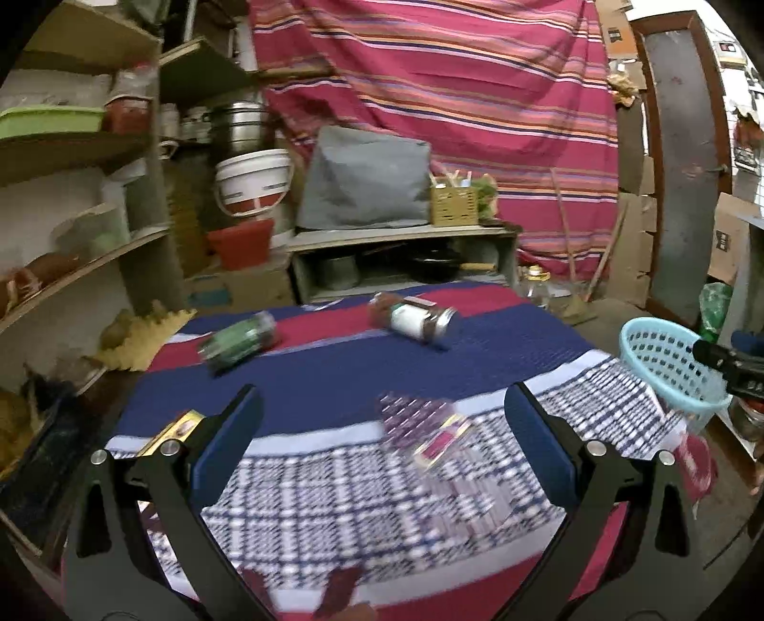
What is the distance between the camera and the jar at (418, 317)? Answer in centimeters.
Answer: 41.2 centimeters.
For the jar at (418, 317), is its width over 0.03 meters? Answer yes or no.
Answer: Yes.
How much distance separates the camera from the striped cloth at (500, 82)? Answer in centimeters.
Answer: 97.8 centimeters.
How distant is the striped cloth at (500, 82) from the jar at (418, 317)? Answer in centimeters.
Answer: 126.3 centimeters.
